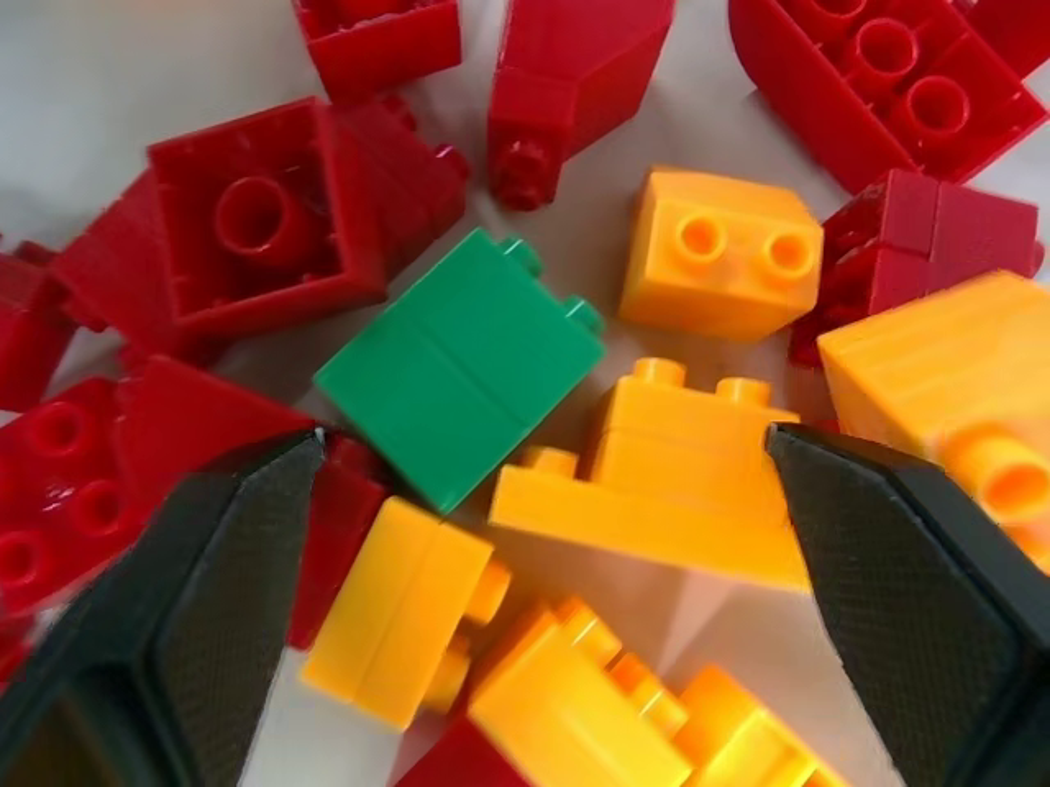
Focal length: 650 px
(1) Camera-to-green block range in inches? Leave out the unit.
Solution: 4.1
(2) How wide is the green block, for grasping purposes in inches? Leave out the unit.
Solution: 1.5
